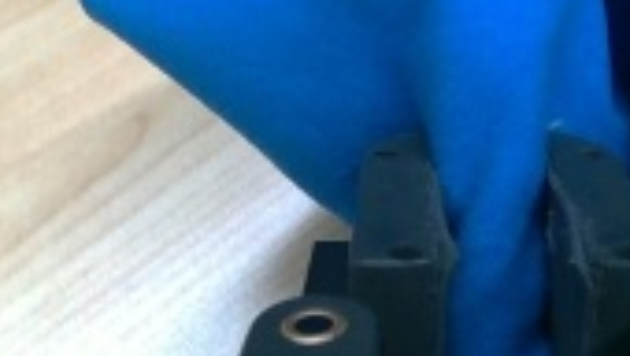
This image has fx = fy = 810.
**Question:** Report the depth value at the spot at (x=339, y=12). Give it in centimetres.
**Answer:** 11.6 centimetres.

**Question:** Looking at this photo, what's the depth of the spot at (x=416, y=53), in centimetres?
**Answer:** 10.8 centimetres.

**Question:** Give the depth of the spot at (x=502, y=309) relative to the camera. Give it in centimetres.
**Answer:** 9.2 centimetres.

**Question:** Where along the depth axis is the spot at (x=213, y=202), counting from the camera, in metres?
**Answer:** 0.200 metres.

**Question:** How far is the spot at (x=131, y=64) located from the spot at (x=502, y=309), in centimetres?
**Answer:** 15.6 centimetres.

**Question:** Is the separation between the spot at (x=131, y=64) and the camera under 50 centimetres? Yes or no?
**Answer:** Yes.

